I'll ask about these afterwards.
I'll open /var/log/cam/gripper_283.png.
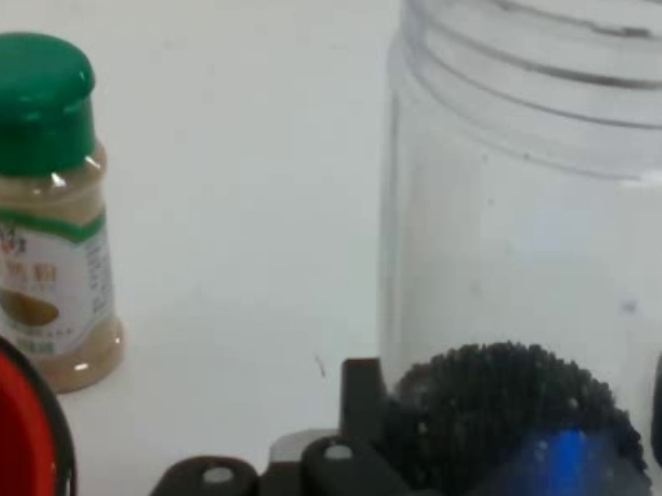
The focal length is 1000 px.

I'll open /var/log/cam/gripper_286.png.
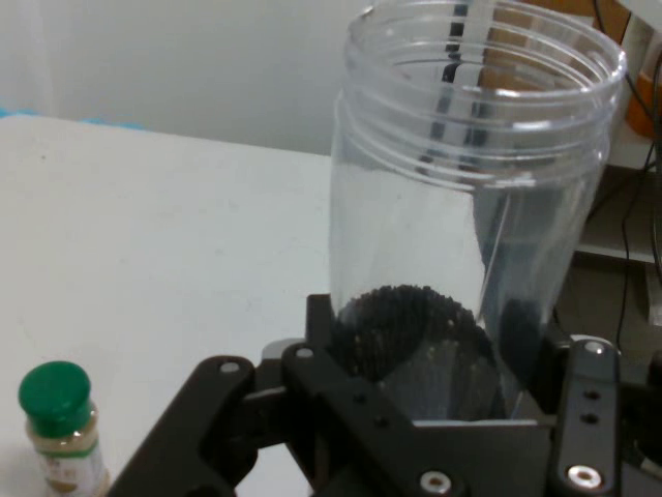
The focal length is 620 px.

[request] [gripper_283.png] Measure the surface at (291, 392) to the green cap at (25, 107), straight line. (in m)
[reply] 0.124
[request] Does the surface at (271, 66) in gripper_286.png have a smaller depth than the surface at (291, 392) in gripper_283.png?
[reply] Nope.
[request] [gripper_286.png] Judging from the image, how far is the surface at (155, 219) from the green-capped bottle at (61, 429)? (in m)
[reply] 0.339
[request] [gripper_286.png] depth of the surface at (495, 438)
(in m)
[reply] 0.114
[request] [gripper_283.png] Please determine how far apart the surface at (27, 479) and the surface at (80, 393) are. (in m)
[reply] 0.101
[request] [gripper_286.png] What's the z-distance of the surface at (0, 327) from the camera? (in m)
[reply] 0.511
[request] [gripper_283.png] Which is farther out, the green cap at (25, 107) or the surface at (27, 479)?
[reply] green cap at (25, 107)
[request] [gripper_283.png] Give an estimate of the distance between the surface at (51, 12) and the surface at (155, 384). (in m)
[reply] 0.300
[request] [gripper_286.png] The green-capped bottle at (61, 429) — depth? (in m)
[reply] 0.345
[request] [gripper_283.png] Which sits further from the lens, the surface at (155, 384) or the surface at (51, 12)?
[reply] surface at (51, 12)
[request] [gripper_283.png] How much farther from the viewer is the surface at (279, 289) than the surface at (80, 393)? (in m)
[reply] 0.051
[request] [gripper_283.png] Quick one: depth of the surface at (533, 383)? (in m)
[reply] 0.142
